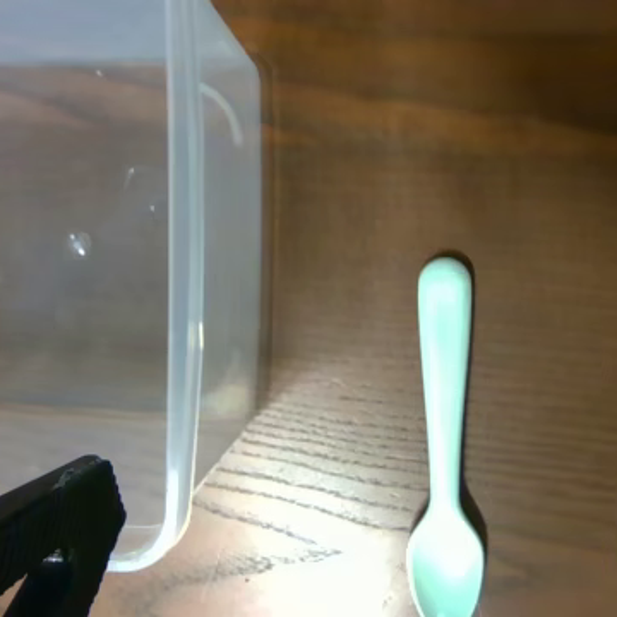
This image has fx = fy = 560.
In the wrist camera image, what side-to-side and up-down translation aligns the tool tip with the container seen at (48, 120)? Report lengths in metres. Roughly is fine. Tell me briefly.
About 0.15 m left and 0.04 m up.

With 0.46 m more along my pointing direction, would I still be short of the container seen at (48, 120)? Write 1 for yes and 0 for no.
0

